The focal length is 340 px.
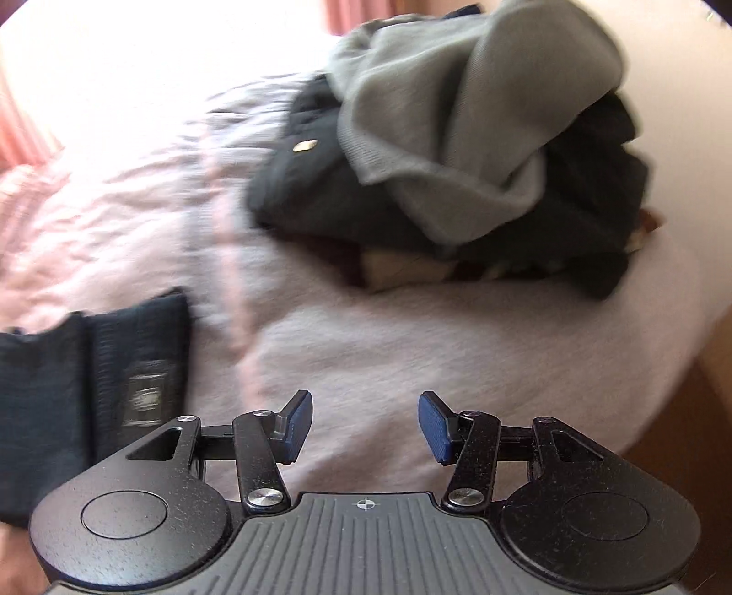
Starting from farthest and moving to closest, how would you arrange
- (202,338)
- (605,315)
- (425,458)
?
(202,338), (605,315), (425,458)

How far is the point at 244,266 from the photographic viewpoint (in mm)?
409

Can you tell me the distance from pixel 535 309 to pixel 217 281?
1.187 ft

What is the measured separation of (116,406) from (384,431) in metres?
0.28

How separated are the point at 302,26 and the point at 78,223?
1.68m

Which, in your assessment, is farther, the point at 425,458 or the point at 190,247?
the point at 190,247

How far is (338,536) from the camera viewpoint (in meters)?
0.05

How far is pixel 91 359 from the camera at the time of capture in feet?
1.01

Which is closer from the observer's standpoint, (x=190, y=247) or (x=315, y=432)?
(x=315, y=432)

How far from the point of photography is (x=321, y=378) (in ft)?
0.98

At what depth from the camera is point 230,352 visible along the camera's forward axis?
0.34 m

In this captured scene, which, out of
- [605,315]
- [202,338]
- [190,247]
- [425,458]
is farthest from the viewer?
[190,247]

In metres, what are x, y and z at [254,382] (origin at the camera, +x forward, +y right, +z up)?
(0.317, -0.106, -0.065)

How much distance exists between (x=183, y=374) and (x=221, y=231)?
0.24 m

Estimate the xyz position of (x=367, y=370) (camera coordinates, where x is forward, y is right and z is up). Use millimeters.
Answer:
(289, 4, -46)

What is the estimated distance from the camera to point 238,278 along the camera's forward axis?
399 mm

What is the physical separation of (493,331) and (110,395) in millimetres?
393

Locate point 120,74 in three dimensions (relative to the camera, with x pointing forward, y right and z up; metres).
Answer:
(1.277, -1.483, 1.479)

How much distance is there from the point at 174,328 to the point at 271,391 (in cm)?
12.9

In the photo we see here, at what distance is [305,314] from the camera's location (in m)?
0.35

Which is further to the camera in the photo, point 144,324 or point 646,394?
point 144,324

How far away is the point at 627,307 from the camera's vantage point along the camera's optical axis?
287 millimetres

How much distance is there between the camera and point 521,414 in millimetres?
237
